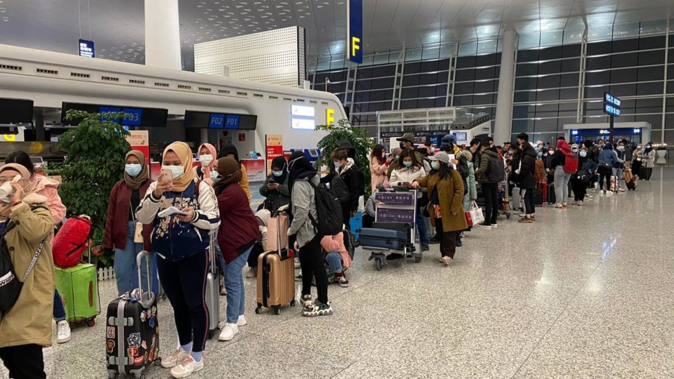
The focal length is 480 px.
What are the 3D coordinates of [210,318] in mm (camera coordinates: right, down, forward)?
(-980, 1002, 3697)

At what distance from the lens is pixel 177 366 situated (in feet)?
10.0

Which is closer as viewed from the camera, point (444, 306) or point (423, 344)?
point (423, 344)

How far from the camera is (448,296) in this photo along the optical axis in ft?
15.6

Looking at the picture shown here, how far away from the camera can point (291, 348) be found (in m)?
3.52

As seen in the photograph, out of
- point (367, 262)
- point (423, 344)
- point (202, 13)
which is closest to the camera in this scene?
point (423, 344)

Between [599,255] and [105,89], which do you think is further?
[105,89]

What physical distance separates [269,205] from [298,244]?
4.08 feet

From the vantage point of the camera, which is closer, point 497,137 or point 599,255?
point 599,255

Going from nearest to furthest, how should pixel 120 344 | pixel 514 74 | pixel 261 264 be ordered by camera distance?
1. pixel 120 344
2. pixel 261 264
3. pixel 514 74

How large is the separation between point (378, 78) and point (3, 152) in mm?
26459

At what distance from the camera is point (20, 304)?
233 centimetres

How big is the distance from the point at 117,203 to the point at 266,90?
9063mm

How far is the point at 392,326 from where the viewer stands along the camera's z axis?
3932mm

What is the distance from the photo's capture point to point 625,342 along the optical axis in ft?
11.6

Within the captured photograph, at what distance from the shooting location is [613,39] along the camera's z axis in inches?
1027

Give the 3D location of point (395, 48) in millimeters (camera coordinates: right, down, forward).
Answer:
(3755, -9061, 30453)

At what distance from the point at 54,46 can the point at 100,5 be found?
1019cm

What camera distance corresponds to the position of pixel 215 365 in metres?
3.23

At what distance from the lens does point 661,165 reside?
28.6 metres

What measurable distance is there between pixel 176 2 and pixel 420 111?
12.2 m

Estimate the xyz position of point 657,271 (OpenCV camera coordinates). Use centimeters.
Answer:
(378, 96, 561)

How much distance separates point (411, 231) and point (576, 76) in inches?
968
